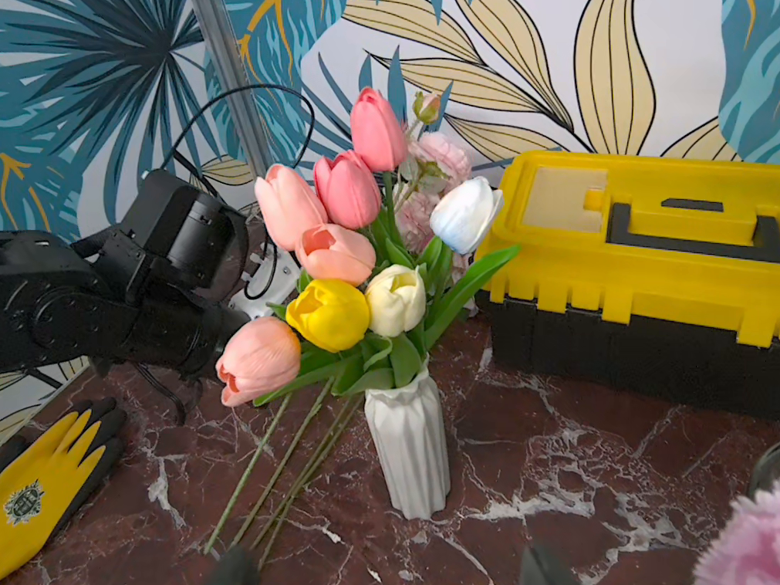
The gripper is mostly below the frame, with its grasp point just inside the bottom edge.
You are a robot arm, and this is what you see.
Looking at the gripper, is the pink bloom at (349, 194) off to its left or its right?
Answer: Left, no doubt.
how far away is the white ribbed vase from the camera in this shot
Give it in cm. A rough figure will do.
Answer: Around 39 cm.
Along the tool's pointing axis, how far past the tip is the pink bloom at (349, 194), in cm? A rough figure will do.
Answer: Approximately 22 cm.
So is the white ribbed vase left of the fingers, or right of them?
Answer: Right, no doubt.
